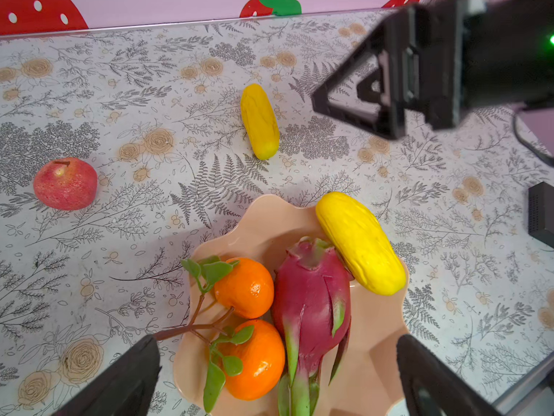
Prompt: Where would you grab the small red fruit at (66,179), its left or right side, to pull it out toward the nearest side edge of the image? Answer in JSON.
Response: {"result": "left"}

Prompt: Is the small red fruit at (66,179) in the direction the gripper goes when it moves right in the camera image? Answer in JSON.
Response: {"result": "no"}

